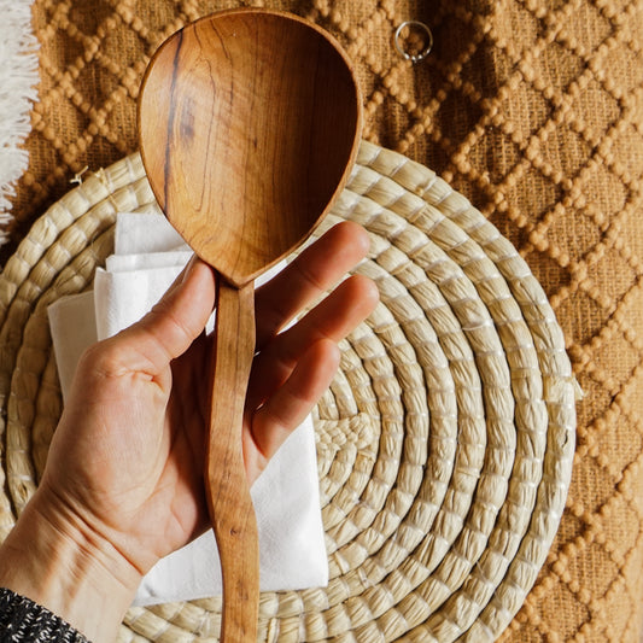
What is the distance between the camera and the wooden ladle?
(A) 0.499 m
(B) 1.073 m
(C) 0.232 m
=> A
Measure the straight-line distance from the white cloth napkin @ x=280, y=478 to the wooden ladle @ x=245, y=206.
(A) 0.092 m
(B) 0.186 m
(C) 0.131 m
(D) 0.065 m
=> C
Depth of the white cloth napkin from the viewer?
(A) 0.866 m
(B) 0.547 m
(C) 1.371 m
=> B
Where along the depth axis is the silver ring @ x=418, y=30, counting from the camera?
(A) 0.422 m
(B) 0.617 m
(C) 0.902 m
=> B
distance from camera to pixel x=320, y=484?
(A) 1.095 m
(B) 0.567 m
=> B
